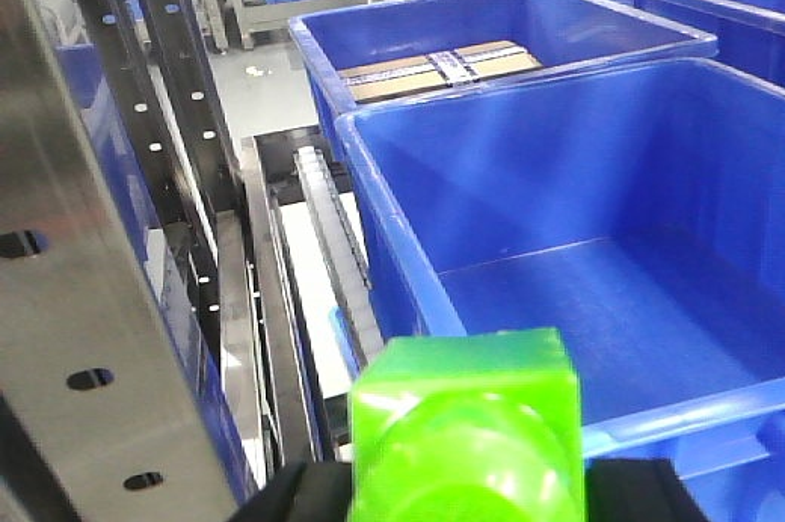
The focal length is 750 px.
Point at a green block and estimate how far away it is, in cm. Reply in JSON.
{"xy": [464, 465], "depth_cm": 8.5}
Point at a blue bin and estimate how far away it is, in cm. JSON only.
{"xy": [754, 225], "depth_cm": 59.1}
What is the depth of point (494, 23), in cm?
108.6
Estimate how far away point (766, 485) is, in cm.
26.9
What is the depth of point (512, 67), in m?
1.004
